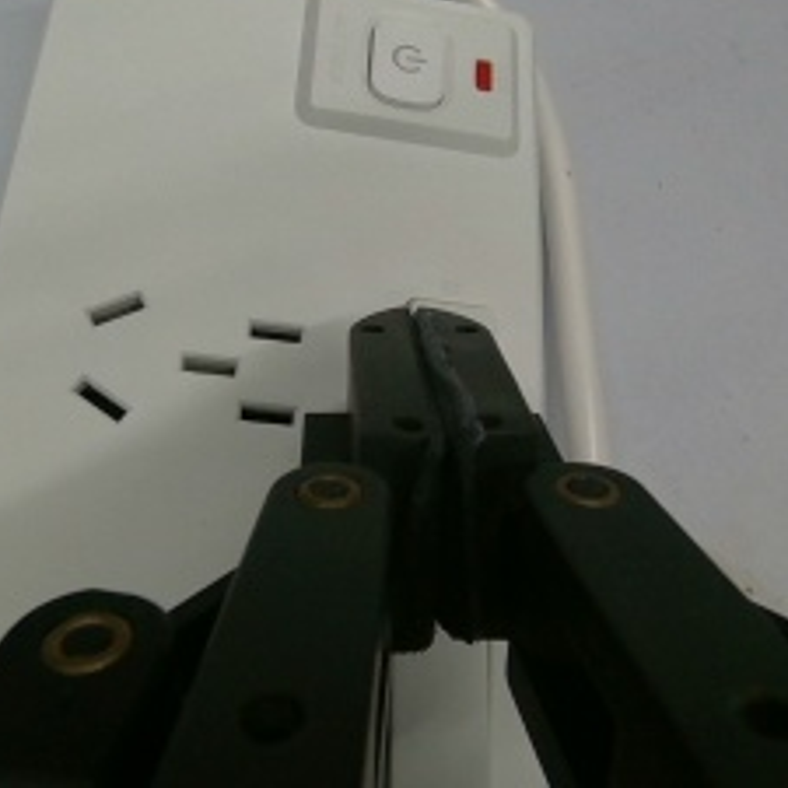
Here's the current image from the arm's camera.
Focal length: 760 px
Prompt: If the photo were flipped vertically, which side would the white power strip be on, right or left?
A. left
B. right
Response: A

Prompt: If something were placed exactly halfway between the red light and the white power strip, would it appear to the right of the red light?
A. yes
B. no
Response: B

